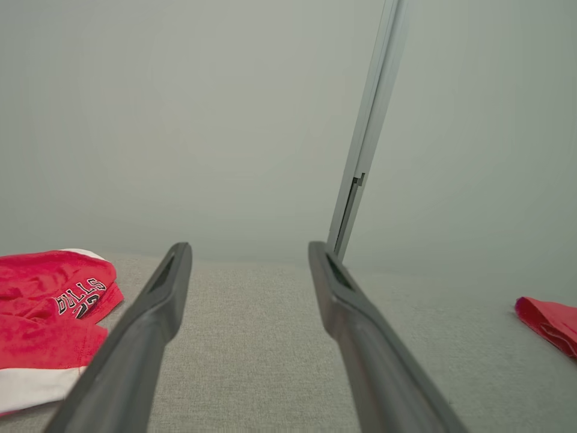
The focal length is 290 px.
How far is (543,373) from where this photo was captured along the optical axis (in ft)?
1.123

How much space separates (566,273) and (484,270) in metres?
0.318

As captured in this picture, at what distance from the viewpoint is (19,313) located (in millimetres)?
248

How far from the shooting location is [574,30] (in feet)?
2.499

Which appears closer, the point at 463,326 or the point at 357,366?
the point at 357,366

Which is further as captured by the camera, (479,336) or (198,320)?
(479,336)

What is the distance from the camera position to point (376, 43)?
0.685 meters

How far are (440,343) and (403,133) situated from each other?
0.553m

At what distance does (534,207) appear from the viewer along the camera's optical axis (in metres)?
0.910

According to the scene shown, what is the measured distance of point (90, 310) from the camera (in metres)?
0.293

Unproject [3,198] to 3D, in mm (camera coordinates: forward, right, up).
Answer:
(600, -657, 45)

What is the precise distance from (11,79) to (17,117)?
75 millimetres

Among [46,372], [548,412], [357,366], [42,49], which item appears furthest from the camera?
[42,49]

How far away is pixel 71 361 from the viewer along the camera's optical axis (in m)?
0.217

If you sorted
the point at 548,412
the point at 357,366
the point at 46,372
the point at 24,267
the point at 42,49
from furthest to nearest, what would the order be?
the point at 42,49, the point at 24,267, the point at 548,412, the point at 46,372, the point at 357,366

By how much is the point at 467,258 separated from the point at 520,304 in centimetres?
50.5

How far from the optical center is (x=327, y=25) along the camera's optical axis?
649mm

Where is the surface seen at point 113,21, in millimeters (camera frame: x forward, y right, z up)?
(554, -344, 388)

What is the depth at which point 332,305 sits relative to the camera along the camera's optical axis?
0.261 feet

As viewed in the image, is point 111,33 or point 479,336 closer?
point 479,336

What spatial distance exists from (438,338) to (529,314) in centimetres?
18.5

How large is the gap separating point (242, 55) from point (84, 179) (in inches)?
17.67

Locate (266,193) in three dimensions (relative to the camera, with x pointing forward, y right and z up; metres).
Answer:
(0.736, -0.056, 0.057)
